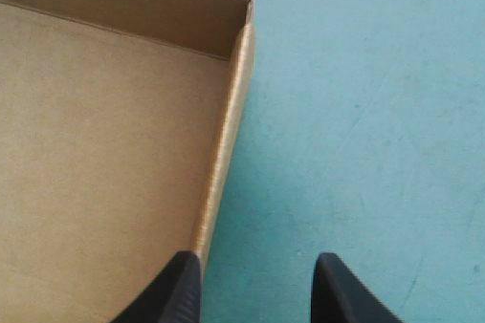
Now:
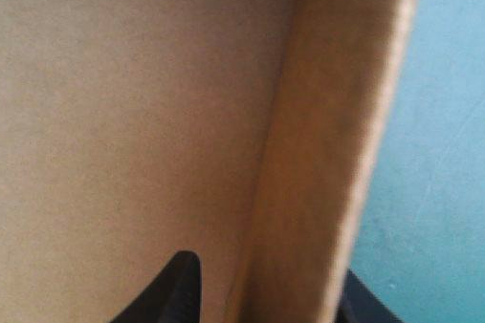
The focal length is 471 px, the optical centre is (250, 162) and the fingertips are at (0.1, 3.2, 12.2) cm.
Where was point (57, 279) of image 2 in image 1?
[73, 244]
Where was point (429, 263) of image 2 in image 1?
[322, 238]
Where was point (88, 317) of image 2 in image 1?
[92, 272]
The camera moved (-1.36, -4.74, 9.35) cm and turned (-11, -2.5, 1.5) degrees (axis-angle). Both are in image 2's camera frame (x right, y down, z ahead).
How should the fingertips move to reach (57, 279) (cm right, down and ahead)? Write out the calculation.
Match in image 1: (73, 244)
Lens distortion: small
Corrected for the turn = (73, 244) rotated by (11, 2.5, -1.5) degrees = (100, 156)
Parallax in y = 156 - 279 = -123 px
Pixels from centre = 156 - 162 = -6 px
Depth = (focal length * move down - pixels from centre * move ahead) / parallax = (471 * (-4.74) - (-6) * 9.35) / (-123) = (-2232.54 - (-56.1)) / (-123) = -2176.44 / (-123) = 17.7 cm
Right of the camera = (x - centre x) * depth / focal length = (57 - 250) * 17.7 / 471 = -7.3 cm
Down from the camera = (y - centre y) * depth / focal length = (279 - 162) * 17.7 / 471 = 4.4 cm
From the fingertips = (right, down, depth) - fingertips = (-7.3, 4.4, 17.7) - (0.1, 3.2, 12.2) = (-7.4, 1.2, 5.5) cm
Between the fingers? no
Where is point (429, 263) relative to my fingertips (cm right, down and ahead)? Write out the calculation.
Match in image 1: (322, 238)
Lens distortion: small
Corrected for the turn = (322, 238) rotated by (11, 2.5, -1.5) degrees = (343, 145)
Parallax in y = 145 - 263 = -118 px
Pixels from centre = 145 - 162 = -17 px
Depth = (focal length * move down - pixels from centre * move ahead) / parallax = (471 * (-4.74) - (-17) * 9.35) / (-118) = (-2232.54 - (-158.95)) / (-118) = -2073.59 / (-118) = 17.6 cm
Right of the camera = (x - centre x) * depth / focal length = (429 - 250) * 17.6 / 471 = 6.7 cm
Down from the camera = (y - centre y) * depth / focal length = (263 - 162) * 17.6 / 471 = 3.8 cm
From the fingertips = (right, down, depth) - fingertips = (6.7, 3.8, 17.6) - (0.1, 3.2, 12.2) = (6.6, 0.6, 5.4) cm
Between the fingers? no
